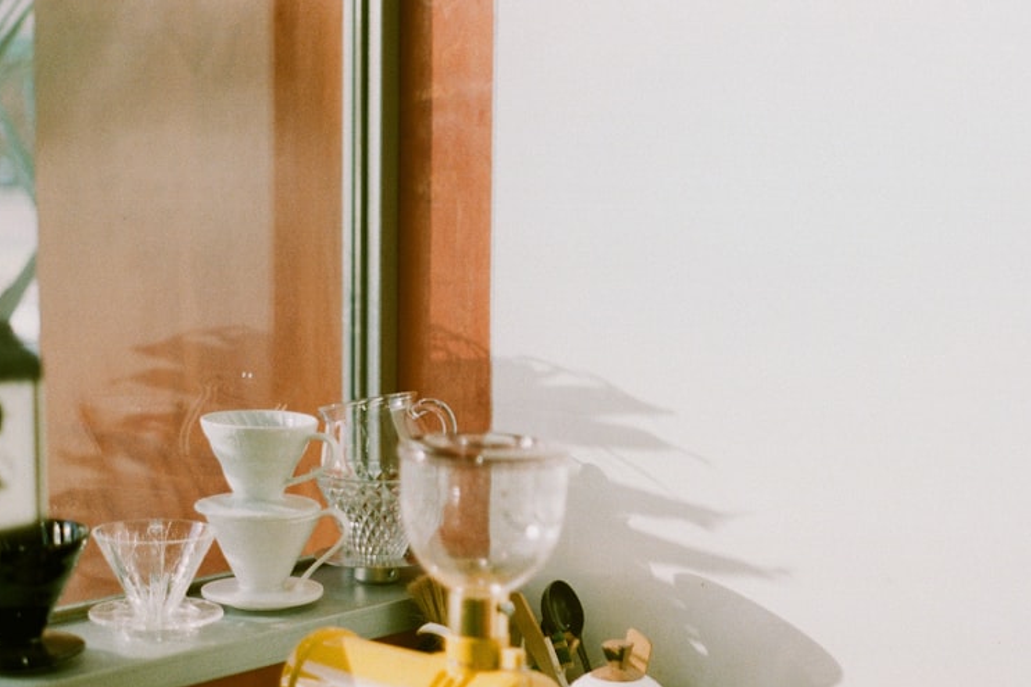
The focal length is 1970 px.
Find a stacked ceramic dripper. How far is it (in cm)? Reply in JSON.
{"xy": [264, 508], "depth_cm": 183.3}
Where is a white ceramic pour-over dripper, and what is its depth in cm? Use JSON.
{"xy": [267, 548], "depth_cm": 182.1}
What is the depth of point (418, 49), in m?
2.03
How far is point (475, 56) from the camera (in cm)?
199.1
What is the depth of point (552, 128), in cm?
194.0
